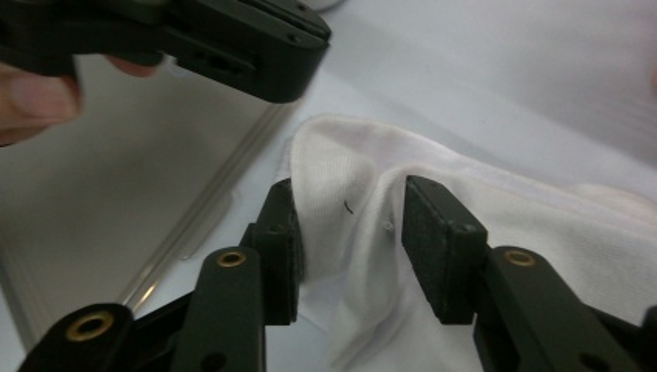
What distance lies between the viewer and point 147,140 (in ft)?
0.702

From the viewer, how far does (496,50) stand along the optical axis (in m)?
0.154

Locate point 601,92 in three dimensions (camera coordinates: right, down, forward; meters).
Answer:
(0.109, -0.037, 0.133)

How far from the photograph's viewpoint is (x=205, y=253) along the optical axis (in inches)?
6.81

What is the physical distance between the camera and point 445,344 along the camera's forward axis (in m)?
0.123

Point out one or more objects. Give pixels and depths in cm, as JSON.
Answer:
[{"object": "sock", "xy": [496, 210], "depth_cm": 11.2}]

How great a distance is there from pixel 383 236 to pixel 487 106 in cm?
8.1

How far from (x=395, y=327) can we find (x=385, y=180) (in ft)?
0.167

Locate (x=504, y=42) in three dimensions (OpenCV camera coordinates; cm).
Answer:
(8.1, -6.6, 15.4)

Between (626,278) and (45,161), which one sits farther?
(45,161)

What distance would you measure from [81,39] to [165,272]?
0.442 ft

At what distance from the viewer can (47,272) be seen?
0.206 metres

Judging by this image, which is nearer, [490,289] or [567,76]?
[490,289]

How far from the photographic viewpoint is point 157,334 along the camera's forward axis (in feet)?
0.210

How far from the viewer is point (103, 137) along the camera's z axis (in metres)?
0.231

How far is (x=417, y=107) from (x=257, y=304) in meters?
0.128

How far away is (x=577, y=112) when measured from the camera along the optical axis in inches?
5.26
